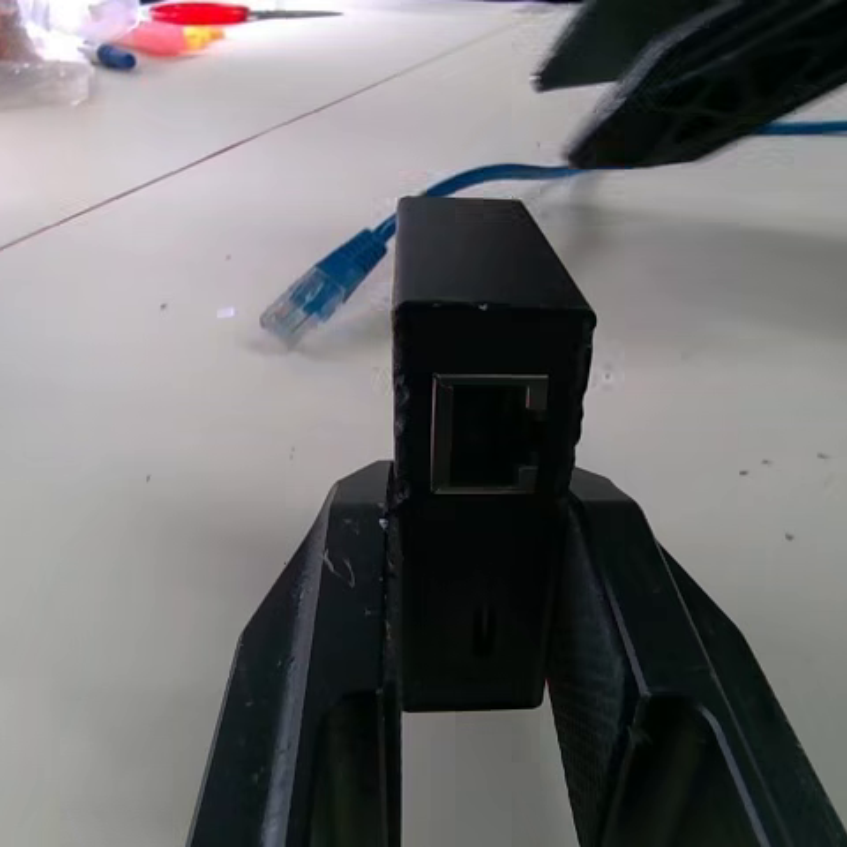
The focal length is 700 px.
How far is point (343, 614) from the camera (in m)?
0.064
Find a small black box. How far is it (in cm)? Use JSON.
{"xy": [482, 442], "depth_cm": 7.5}
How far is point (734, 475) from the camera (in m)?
0.137
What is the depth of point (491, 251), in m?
0.084
